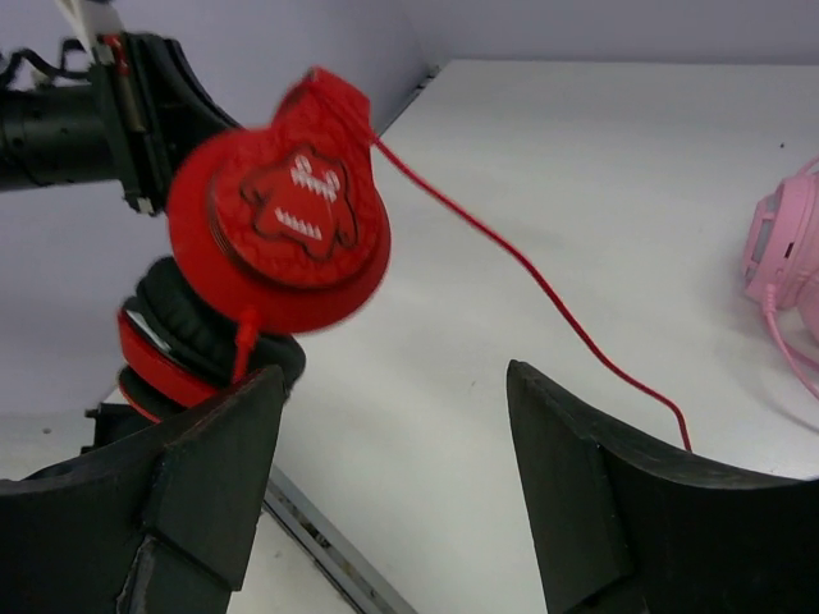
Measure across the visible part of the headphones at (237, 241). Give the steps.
Real size: about 7.6 cm
Endpoints: (172, 185), (333, 324)
Size in the image = sqrt((333 - 172)^2 + (324 - 185)^2) = 213 px
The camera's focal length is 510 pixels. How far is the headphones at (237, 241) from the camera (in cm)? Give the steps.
Distance from the camera = focal length * real size / size in the image = 510 * 7.6 / 213 = 18.2 cm
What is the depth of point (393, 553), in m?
0.442
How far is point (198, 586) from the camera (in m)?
0.091
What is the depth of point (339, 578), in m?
0.450
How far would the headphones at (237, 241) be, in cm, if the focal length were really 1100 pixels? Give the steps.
Distance from the camera = focal length * real size / size in the image = 1100 * 7.6 / 213 = 39.2 cm
